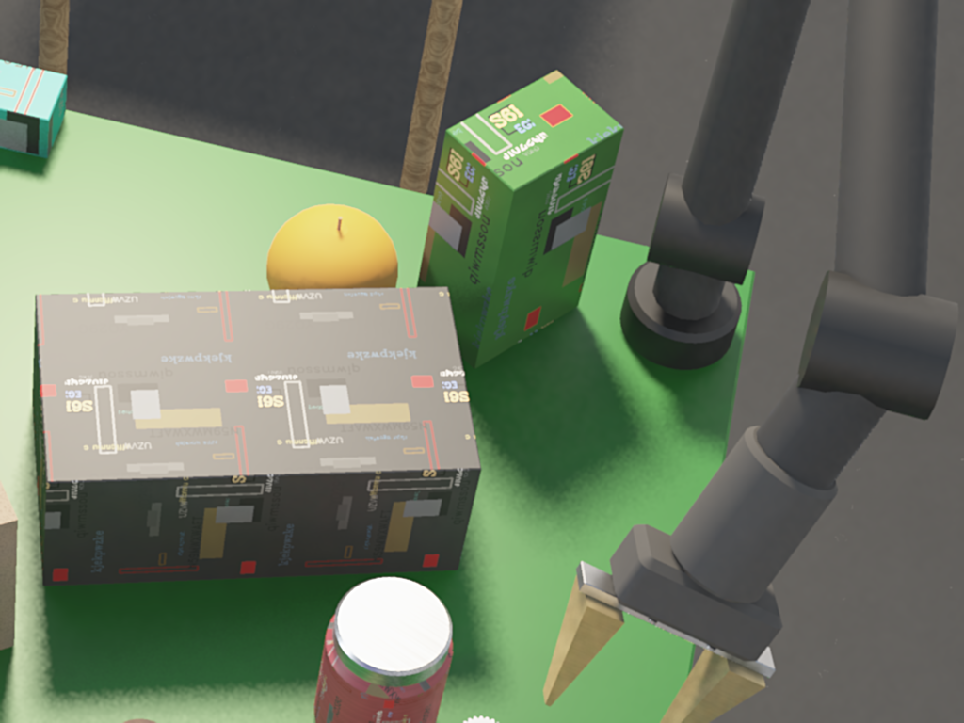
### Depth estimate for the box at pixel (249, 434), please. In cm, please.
155

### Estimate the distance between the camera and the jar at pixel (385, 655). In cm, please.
148

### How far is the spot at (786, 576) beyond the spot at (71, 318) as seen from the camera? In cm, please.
94

